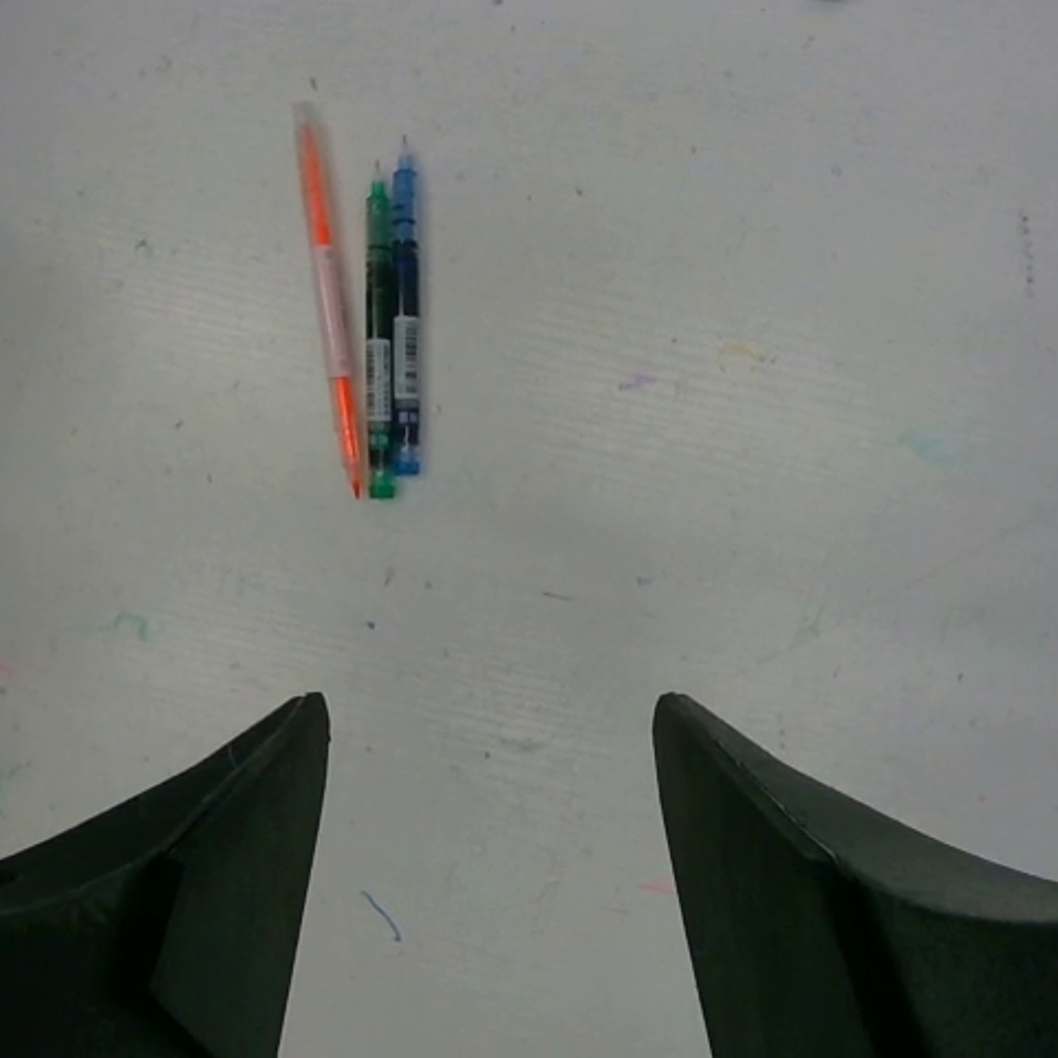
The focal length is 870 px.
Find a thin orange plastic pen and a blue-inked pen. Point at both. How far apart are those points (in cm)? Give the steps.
Thin orange plastic pen: at (338, 353), depth ≈ 31.9 cm
Blue-inked pen: at (406, 181), depth ≈ 31.2 cm
Gap in the image plane ≈ 6.6 cm
Depth gap = 31.9 - 31.2 = 0.7 cm
Straight-line distance = sqrt(gap in the image plane^2 + depth gap^2) = sqrt(6.6^2 + 0.7^2) = 6.6 cm
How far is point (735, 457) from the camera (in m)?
0.312
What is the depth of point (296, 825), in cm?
12.4
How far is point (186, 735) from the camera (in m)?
0.344
